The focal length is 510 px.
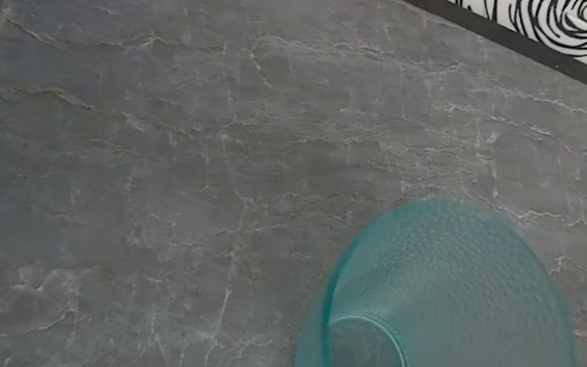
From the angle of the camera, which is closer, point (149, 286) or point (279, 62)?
point (149, 286)

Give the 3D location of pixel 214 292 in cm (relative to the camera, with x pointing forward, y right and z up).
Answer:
(24.9, -3.4, -4.8)

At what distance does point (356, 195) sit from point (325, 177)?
0.019m

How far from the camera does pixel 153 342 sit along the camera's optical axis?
237 millimetres

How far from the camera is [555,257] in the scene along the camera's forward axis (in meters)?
0.283

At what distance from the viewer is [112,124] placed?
0.273 meters

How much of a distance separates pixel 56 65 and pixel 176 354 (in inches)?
5.90

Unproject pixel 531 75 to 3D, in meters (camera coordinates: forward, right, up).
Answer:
(0.334, 0.168, 0.071)

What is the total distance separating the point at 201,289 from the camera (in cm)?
24.9

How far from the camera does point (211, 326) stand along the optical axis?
0.243m

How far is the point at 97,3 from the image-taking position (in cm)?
29.9

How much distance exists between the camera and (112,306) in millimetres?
241

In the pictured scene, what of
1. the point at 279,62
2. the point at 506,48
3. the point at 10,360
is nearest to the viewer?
the point at 10,360

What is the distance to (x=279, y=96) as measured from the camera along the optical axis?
295mm

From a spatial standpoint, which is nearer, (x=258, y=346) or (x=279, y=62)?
(x=258, y=346)

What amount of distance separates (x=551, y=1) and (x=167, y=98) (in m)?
0.280

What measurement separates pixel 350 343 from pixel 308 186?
0.080m

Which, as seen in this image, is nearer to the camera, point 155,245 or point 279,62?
point 155,245

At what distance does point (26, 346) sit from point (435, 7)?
301 millimetres

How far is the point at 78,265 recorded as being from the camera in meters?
0.246

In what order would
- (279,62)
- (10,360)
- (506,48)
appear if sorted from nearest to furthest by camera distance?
(10,360)
(279,62)
(506,48)

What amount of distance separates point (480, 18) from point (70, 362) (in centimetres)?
32.9

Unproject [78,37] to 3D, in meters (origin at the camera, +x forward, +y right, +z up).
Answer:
(0.289, -0.108, 0.071)
